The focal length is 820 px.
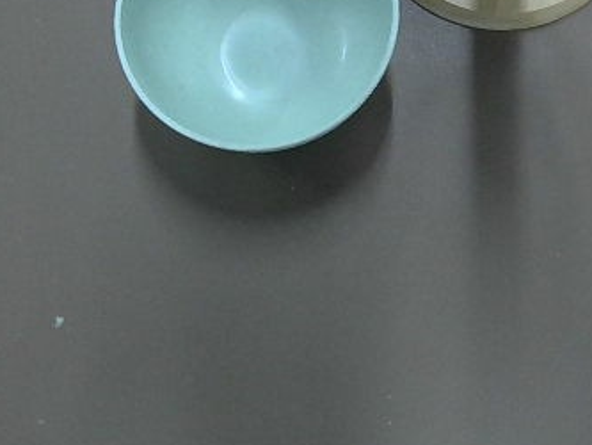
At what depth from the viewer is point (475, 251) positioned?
16.31 inches

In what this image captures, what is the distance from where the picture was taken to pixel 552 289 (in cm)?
40.7

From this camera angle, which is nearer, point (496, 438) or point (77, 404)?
point (496, 438)

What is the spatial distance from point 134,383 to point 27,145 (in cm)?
13.7

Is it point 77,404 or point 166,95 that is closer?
point 166,95

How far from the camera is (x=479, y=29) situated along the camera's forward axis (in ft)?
1.409

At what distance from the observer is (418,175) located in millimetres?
423

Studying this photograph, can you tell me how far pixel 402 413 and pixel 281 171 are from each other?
0.136 m

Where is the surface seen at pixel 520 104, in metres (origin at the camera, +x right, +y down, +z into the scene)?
(0.118, -0.062, 0.422)

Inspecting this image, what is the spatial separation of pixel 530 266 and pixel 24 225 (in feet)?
0.857

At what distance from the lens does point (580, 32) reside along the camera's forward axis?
0.423 meters

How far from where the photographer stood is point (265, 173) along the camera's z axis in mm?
432

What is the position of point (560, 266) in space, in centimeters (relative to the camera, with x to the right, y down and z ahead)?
(13.4, 2.2, 40.8)

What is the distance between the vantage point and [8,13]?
18.09 inches

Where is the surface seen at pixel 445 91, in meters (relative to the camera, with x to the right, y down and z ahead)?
(0.079, -0.069, 0.427)

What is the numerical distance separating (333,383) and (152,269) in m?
0.109

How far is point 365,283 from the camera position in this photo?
16.48 inches

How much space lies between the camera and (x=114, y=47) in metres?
0.450

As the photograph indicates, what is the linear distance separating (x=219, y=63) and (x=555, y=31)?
7.09 inches

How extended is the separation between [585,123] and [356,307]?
0.501 ft
